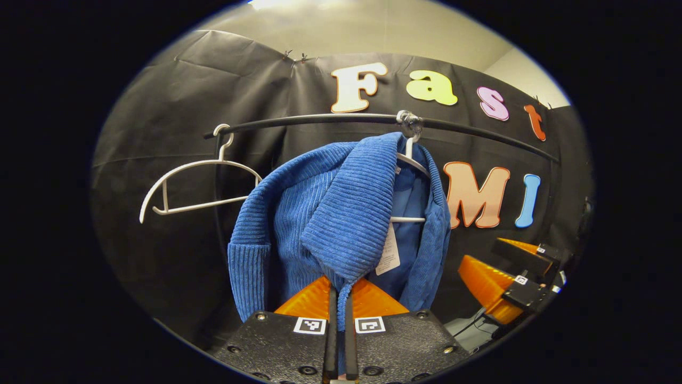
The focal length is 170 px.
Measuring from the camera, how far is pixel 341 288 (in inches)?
3.89

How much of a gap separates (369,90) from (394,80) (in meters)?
0.135

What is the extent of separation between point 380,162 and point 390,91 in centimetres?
70.4

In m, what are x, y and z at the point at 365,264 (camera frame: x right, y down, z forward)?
(0.016, 0.050, 0.099)

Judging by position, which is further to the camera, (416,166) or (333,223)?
(416,166)

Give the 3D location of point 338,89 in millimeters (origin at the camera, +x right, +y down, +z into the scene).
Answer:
(-9, -567, 669)

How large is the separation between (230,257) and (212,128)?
503mm

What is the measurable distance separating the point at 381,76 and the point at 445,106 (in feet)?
1.088

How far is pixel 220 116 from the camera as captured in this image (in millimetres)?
397

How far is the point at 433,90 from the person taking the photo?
1.738 ft

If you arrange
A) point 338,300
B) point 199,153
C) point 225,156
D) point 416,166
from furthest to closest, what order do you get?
point 225,156 > point 199,153 > point 416,166 > point 338,300

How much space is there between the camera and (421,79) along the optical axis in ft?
1.767

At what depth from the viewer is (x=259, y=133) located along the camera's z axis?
1.943 feet

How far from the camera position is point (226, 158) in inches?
18.67

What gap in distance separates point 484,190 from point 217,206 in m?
0.835

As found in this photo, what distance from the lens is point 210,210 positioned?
16.38 inches

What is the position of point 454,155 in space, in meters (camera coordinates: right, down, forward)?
(0.427, -0.167, 0.518)

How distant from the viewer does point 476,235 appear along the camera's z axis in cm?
50.4

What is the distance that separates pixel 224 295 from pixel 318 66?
1362 mm

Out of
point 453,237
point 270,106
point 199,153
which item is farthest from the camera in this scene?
point 270,106

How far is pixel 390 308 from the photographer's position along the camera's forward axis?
75 millimetres

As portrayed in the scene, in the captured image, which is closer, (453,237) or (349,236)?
(349,236)
